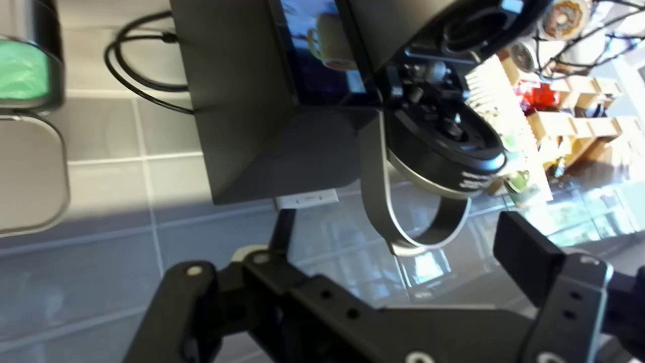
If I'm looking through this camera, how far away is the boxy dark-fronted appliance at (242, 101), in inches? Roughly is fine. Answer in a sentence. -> Relative to the camera, the boxy dark-fronted appliance at (242, 101) sits at a depth of 13 inches.
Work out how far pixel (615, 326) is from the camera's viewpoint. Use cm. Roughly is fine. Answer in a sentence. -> From the lens, pixel (615, 326) is about 11 centimetres away.
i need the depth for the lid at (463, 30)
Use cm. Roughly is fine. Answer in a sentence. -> The lid at (463, 30) has a depth from the camera of 29 centimetres.
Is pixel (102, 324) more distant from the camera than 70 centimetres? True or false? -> False
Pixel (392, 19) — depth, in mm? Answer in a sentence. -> The depth of pixel (392, 19) is 287 millimetres.
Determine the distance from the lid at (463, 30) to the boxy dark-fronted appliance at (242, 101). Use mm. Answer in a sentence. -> The distance from the lid at (463, 30) to the boxy dark-fronted appliance at (242, 101) is 194 millimetres.
